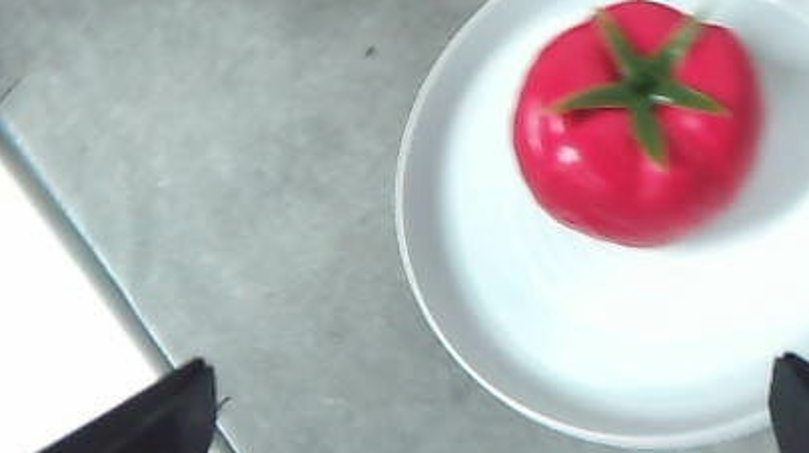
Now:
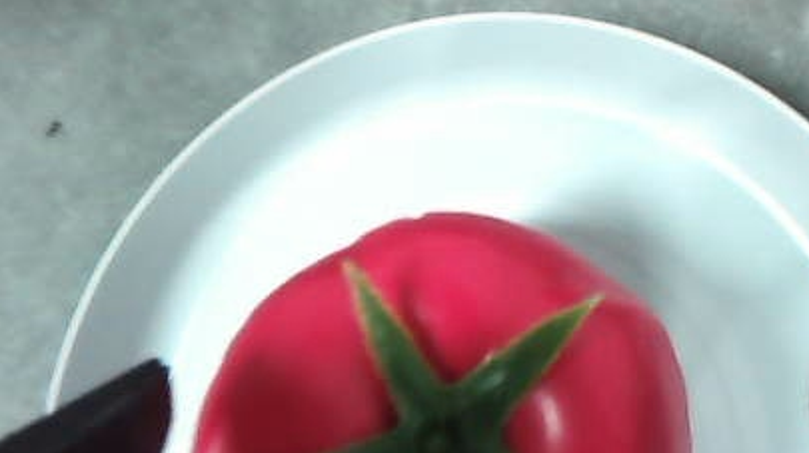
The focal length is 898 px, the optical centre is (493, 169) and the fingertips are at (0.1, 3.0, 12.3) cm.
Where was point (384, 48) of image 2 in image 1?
out of view
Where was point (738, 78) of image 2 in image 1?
out of view
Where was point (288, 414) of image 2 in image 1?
[569, 77]
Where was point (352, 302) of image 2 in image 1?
[596, 27]
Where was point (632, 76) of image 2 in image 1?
out of view
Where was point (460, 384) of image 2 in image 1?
[644, 53]
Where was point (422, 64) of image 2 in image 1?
out of view
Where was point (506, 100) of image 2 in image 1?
out of view
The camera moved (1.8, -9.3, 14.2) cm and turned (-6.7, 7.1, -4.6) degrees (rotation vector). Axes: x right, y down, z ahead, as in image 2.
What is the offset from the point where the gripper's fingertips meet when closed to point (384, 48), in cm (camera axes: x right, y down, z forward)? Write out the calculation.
Same point in image 1: out of view, so can't triangulate
Depth by eye ~ 19.9 cm
Right of the camera = (x - centre x) * depth / focal length = (384 - 493) * 19.9 / 898 = -2.4 cm
Down from the camera = (y - centre y) * depth / focal length = (48 - 169) * 19.9 / 898 = -2.7 cm
Offset = (right, down, depth) - fingertips = (-2.4, -2.7, 19.9) - (0.1, 3.0, 12.3) = (-2.5, -5.7, 7.6) cm
Between the fingers? no
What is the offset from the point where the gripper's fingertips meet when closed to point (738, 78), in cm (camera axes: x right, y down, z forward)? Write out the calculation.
Same point in image 1: out of view, so can't triangulate
Depth by eye ~ 17.7 cm
Right of the camera = (x - centre x) * depth / focal length = (738 - 493) * 17.7 / 898 = 4.8 cm
Down from the camera = (y - centre y) * depth / focal length = (78 - 169) * 17.7 / 898 = -1.8 cm
Offset = (right, down, depth) - fingertips = (4.8, -1.8, 17.7) - (0.1, 3.0, 12.3) = (4.7, -4.8, 5.4) cm
Between the fingers? no
